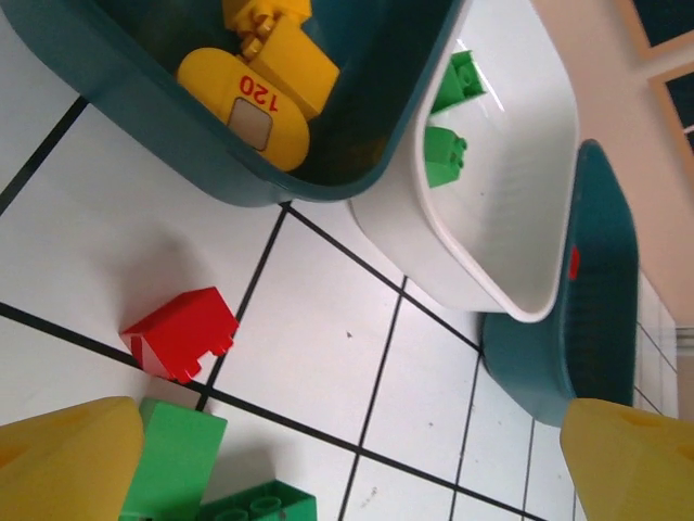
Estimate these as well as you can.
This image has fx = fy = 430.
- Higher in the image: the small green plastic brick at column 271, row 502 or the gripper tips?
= the gripper tips
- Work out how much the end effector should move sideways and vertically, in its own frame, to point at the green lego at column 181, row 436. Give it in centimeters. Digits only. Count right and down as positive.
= [-6.4, 5.9]
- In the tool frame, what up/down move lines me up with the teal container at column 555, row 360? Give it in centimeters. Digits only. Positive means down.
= 10.6
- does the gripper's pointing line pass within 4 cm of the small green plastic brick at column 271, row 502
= no
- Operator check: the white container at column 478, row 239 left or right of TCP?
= right
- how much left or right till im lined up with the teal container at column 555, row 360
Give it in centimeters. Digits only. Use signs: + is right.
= 13.4
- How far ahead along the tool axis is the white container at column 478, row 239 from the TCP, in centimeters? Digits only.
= 25.3
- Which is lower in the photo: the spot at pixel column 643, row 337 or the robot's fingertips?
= the robot's fingertips
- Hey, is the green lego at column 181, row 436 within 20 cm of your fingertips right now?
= yes
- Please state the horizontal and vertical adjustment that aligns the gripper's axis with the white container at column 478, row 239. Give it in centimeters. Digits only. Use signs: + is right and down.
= [10.6, 6.5]
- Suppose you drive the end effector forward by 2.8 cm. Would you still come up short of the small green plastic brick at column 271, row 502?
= yes
